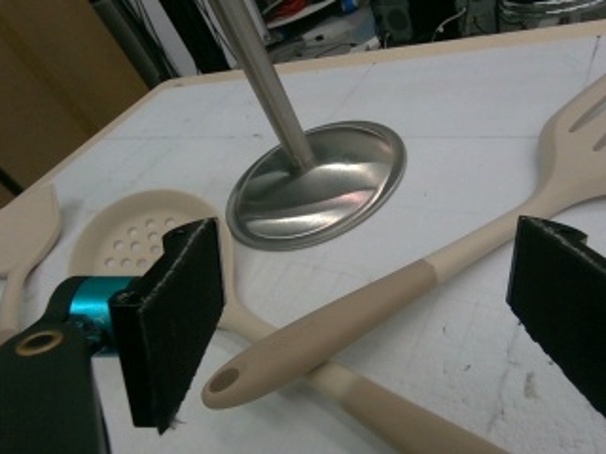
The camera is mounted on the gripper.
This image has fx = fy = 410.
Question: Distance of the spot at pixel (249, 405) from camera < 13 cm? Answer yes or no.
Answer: no

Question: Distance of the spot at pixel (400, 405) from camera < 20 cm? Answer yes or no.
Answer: yes

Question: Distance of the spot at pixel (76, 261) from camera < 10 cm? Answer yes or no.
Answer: no

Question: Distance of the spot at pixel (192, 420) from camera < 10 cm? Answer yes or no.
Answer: no

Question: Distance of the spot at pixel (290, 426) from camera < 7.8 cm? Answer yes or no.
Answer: no

